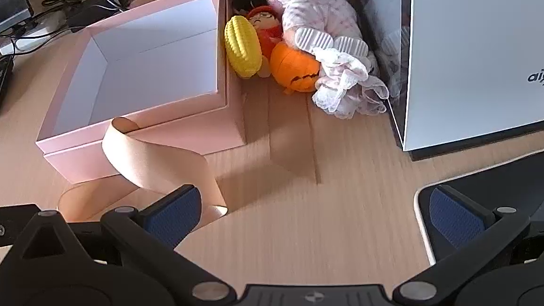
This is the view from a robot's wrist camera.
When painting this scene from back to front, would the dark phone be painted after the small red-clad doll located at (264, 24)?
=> yes
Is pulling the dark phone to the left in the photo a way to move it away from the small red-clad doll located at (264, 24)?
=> no
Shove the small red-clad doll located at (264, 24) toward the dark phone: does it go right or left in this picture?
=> right
